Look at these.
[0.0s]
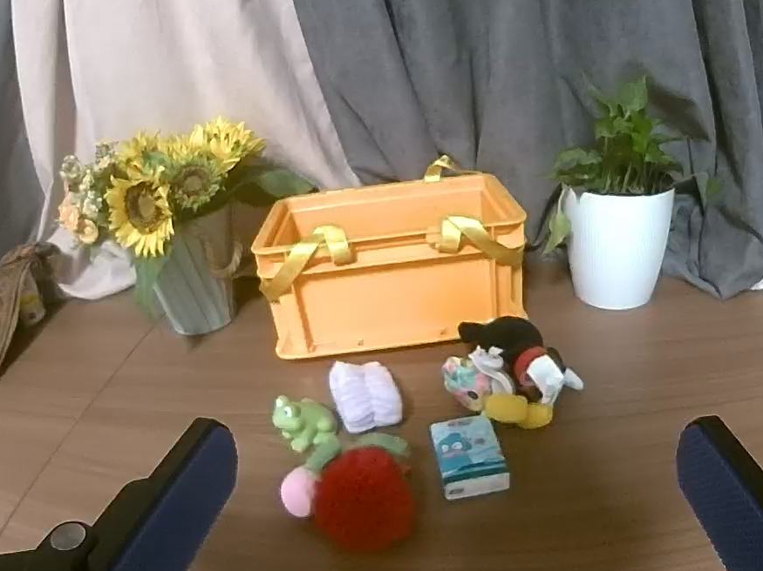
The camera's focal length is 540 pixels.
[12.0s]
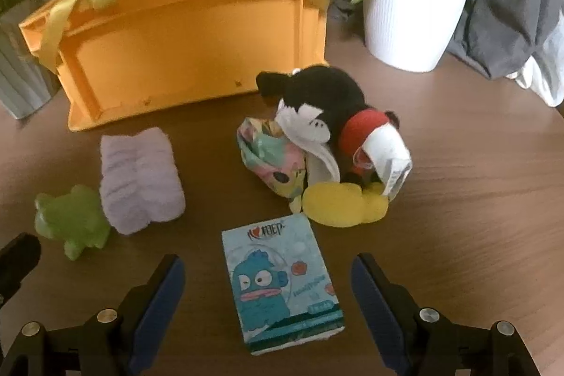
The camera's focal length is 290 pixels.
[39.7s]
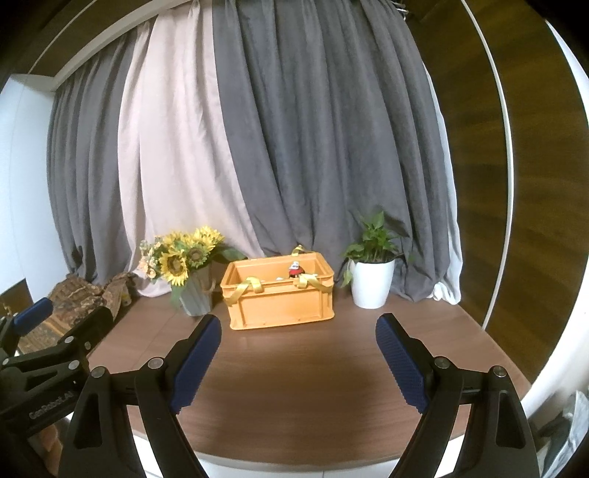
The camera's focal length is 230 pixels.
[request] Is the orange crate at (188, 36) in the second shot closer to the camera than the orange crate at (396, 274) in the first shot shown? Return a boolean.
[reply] True
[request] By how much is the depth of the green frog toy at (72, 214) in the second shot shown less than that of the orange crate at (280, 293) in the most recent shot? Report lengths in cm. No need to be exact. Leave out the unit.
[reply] 40
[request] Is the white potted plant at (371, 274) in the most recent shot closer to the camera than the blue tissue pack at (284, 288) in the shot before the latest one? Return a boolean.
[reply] False
